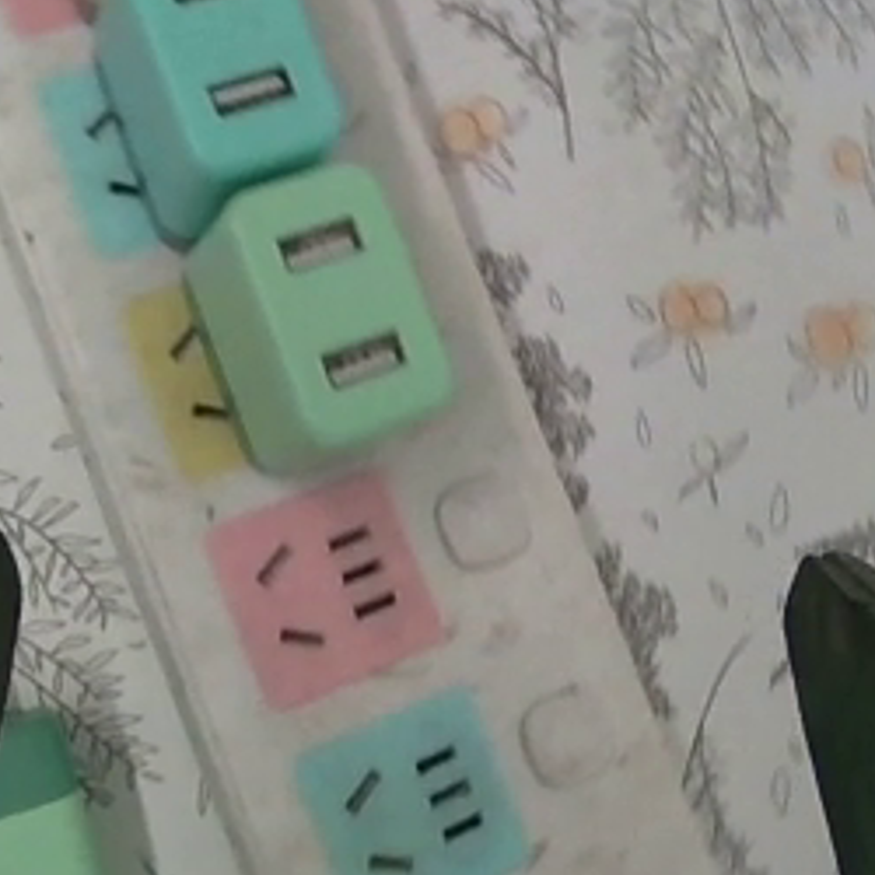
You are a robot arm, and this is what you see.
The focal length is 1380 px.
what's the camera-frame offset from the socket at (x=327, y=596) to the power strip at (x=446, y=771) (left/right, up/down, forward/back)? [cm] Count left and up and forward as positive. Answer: -2.1, -3.1, 0.1
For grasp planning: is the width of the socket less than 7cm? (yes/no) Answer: yes
